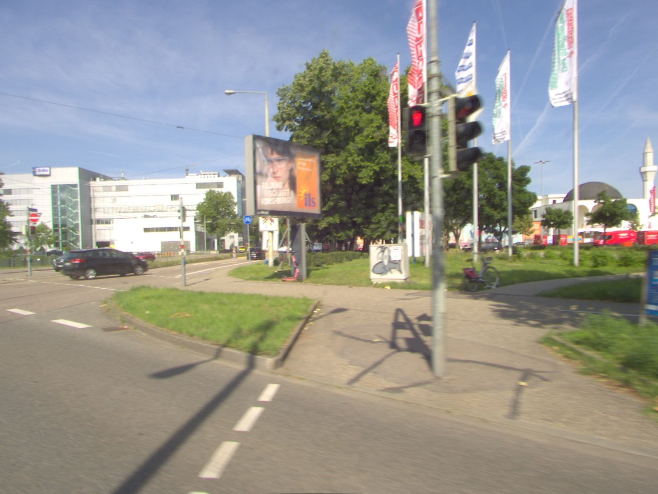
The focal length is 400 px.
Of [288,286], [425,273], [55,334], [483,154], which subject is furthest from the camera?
[425,273]

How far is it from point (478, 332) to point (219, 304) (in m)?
5.34

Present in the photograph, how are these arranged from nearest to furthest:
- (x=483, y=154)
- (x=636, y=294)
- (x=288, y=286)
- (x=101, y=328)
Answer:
(x=483, y=154)
(x=101, y=328)
(x=636, y=294)
(x=288, y=286)

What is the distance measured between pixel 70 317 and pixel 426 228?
1343cm

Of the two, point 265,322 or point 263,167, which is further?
point 263,167

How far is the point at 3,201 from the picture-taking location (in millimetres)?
58378

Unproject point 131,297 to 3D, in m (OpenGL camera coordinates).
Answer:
(-5.46, -1.35, -10.92)

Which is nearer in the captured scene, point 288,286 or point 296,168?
point 288,286

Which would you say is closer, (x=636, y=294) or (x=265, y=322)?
(x=265, y=322)

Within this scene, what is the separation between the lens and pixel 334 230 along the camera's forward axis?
45.4 meters

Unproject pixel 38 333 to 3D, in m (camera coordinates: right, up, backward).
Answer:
(-5.57, -1.58, -7.46)

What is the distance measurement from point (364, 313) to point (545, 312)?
12.3 feet

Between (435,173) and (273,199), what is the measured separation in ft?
36.6

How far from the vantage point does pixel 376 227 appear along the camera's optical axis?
4110cm

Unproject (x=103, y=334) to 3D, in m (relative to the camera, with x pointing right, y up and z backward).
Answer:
(-4.26, -1.58, -7.43)

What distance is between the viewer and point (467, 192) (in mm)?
34522

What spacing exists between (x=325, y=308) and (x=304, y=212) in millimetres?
7759

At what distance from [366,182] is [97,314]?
3163 centimetres

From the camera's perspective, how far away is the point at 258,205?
14793 millimetres

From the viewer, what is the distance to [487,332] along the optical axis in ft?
22.7

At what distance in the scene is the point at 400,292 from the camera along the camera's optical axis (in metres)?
12.0

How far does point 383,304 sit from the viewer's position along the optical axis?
982cm

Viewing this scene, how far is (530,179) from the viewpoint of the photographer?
3380 cm
